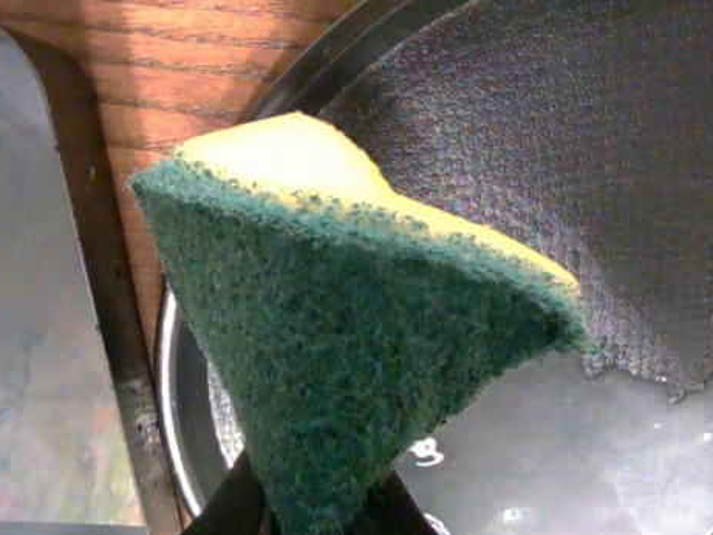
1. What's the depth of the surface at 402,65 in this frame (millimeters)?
159 millimeters.
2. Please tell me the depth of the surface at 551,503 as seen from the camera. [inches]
9 inches.
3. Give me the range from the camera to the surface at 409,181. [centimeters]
17 centimeters.
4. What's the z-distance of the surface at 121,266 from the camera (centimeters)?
18 centimeters.
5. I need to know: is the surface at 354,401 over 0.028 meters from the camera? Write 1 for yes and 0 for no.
1
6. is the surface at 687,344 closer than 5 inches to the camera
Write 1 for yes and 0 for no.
0
